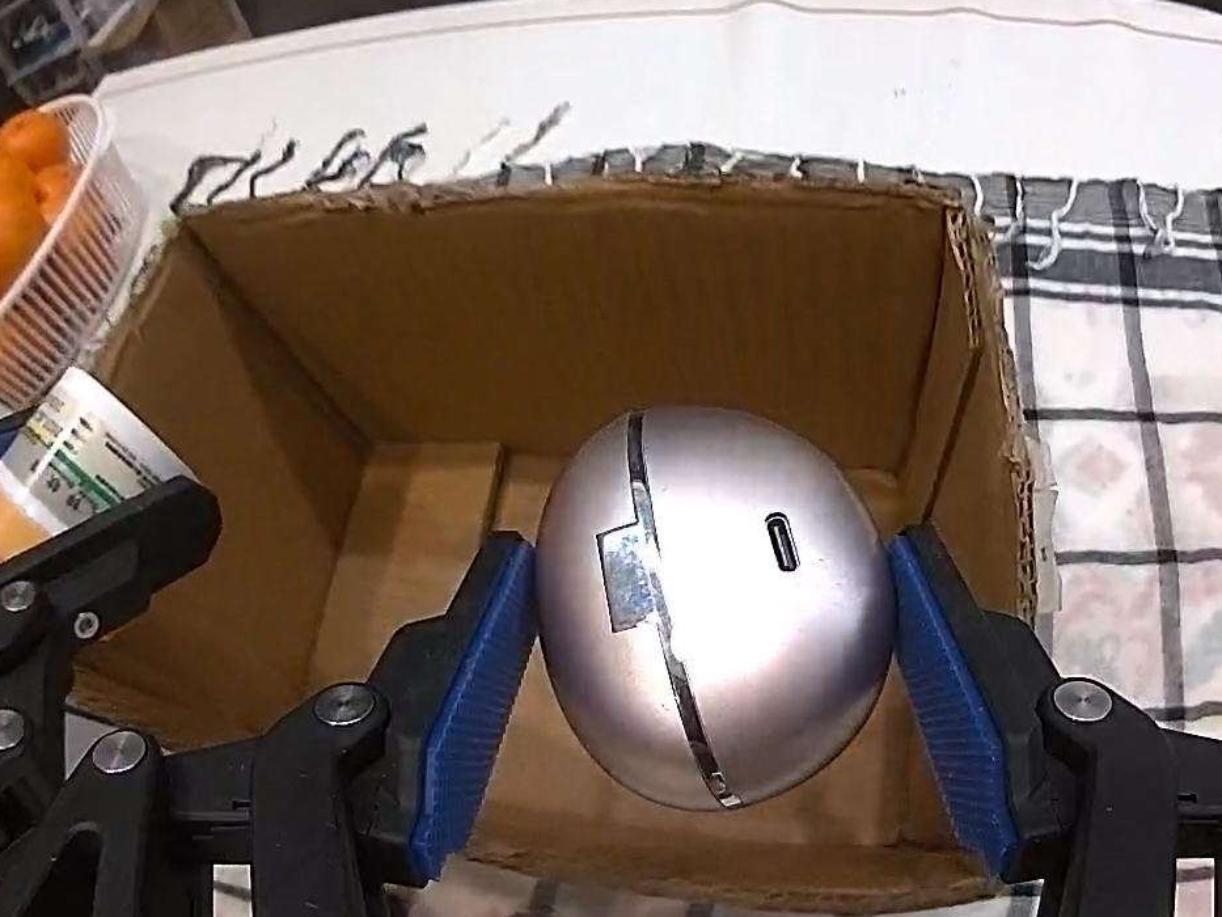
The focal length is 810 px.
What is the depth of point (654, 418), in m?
0.121
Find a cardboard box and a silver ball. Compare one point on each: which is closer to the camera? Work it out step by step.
Cardboard box: at (379, 374), depth ≈ 27.3 cm
Silver ball: at (713, 580), depth ≈ 10.0 cm
Compare the depths: 10.0 < 27.3
Closer: silver ball
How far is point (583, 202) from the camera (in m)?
0.192
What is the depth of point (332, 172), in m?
0.443
